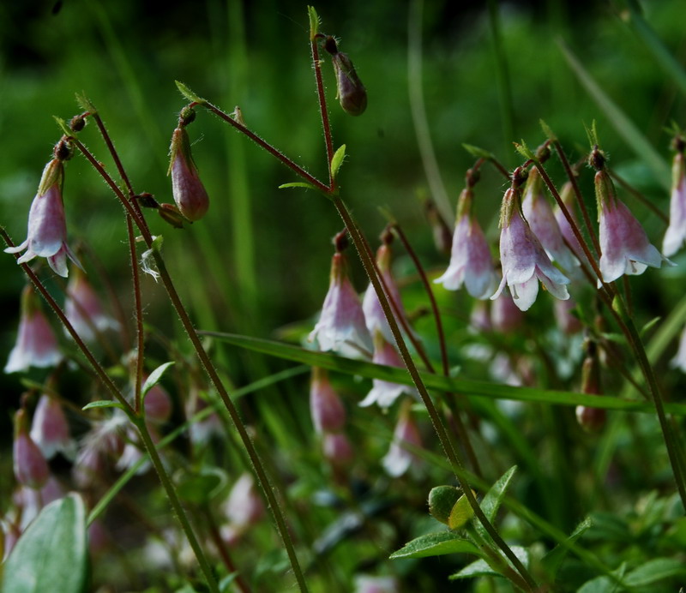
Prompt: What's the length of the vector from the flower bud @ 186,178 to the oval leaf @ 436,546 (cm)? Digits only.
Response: 3.7

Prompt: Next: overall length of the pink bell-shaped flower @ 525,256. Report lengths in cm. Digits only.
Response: 1.1

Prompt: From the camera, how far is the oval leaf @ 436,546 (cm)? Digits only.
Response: 10.3

